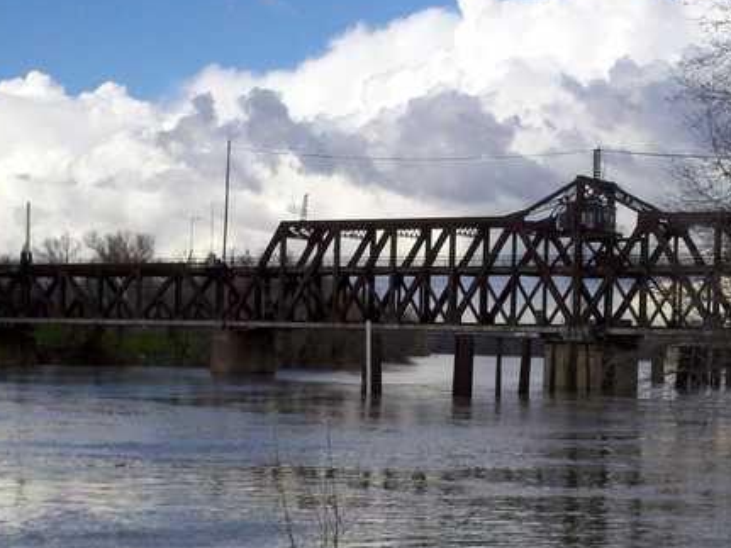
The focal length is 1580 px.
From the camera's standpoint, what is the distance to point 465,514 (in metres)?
37.4

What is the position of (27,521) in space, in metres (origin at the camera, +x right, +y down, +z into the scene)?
(-7.39, 5.43, 34.67)

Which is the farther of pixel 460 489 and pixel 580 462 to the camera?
pixel 580 462

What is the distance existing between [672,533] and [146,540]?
448 inches

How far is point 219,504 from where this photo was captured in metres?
38.9

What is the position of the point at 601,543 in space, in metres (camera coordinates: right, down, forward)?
(4.83, 5.53, 32.08)

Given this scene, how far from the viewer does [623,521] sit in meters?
36.3

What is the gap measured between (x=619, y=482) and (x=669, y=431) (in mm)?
30145

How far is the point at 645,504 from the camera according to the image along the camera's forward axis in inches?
1599

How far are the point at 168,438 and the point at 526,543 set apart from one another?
3324 centimetres

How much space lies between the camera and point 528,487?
4536 centimetres

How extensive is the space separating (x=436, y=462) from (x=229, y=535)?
2308 centimetres

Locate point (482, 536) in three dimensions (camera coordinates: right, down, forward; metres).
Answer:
(2.45, 5.51, 32.88)

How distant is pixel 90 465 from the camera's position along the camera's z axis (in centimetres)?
4943

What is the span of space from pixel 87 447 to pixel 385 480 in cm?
1505

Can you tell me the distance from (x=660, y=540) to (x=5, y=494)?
17104 millimetres

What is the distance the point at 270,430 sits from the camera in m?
70.3

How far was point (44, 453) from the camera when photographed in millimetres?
53630

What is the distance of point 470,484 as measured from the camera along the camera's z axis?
46161 millimetres
